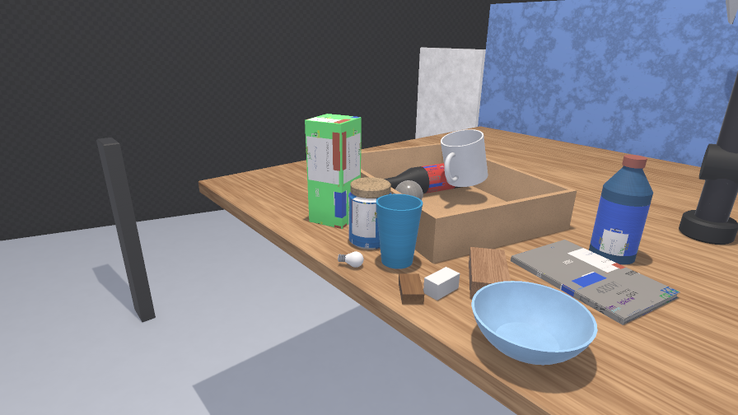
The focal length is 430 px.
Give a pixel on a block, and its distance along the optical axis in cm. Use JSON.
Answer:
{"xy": [411, 289], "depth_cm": 56.4}

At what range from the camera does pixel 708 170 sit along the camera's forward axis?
71.3 cm

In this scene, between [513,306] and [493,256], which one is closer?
[513,306]

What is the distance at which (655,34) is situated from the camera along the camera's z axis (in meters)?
1.193

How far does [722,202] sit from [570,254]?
0.964 feet

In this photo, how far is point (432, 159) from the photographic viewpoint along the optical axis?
42.61 inches

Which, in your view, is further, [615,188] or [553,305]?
[615,188]

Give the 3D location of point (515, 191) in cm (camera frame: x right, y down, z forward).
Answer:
(29.9, -3.3, 88.1)

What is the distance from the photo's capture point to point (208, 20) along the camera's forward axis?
2.467 m

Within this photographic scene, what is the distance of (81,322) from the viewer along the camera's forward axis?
174.0cm

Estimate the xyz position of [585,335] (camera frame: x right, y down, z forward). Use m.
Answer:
(0.231, 0.137, 0.460)

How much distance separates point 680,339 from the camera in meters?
0.500

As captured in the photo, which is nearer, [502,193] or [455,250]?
[455,250]

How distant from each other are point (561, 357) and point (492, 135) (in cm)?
121.6

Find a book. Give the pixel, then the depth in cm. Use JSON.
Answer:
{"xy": [595, 280], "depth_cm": 60.3}

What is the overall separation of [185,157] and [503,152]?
6.768 feet

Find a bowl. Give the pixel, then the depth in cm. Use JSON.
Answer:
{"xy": [533, 322], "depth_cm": 51.6}

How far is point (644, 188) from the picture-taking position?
0.627m

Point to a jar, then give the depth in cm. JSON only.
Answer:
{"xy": [365, 211], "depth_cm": 67.3}

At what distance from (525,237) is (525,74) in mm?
964

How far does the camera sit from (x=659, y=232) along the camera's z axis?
77.8 centimetres
